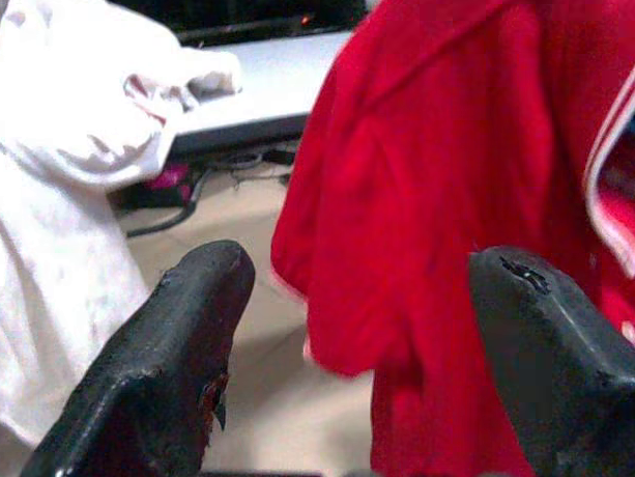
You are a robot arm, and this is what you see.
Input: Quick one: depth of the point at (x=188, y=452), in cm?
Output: 6.8 centimetres.
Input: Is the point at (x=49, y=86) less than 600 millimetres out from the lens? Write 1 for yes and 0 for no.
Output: 1
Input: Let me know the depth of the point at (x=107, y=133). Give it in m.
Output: 0.292 metres.
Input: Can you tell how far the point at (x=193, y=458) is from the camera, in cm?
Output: 7.0 centimetres.
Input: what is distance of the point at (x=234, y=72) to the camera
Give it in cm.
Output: 45.4 centimetres.
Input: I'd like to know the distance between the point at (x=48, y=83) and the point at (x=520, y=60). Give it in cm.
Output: 30.1 centimetres.
